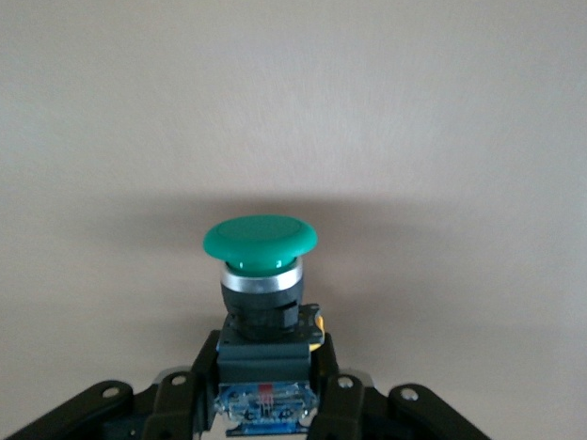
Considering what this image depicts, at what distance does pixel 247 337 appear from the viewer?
5.02 inches

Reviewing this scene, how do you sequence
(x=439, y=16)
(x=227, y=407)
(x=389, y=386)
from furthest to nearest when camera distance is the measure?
1. (x=389, y=386)
2. (x=439, y=16)
3. (x=227, y=407)

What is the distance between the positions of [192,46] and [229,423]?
0.17 meters

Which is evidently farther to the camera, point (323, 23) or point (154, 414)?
point (323, 23)

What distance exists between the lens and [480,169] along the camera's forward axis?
18.7cm

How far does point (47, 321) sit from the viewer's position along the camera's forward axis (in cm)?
21.0

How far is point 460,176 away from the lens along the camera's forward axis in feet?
0.61

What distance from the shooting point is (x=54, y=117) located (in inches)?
7.65

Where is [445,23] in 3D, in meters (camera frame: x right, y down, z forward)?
(0.075, -0.097, 0.178)

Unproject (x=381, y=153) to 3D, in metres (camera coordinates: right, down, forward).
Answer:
(0.046, -0.034, 0.188)

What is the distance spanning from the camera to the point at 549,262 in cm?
19.1

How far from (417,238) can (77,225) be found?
18.6 centimetres

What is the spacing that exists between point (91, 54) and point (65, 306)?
0.14m

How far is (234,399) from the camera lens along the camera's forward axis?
12.8cm

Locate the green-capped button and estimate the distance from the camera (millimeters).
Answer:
[261,240], 122 millimeters

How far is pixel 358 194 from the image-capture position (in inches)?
7.54

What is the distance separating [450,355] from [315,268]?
90 mm

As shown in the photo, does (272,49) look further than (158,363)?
No
